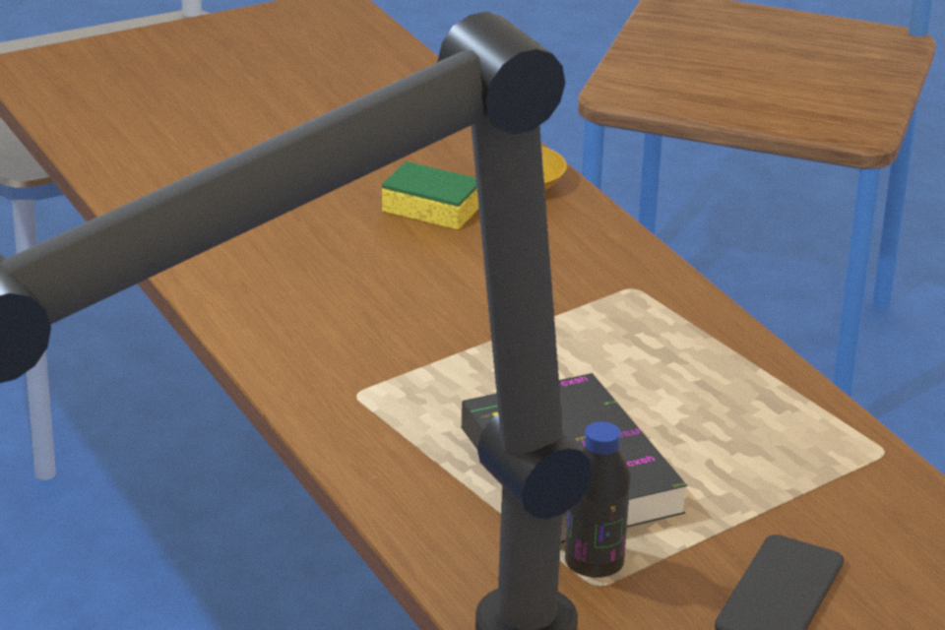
In this image, the sponge at <430, 195> is behind the bottle at <600, 508> by roughly 0.55 m.
Measured from the camera, the surface at <470, 418> is 2.25 m away.
The surface at <395, 251> appears at a camera distance of 2.57 m.
Measured from the camera, the surface at <661, 489> is 2.15 m away.
The depth at the surface at <932, 47> is 3.45 m.
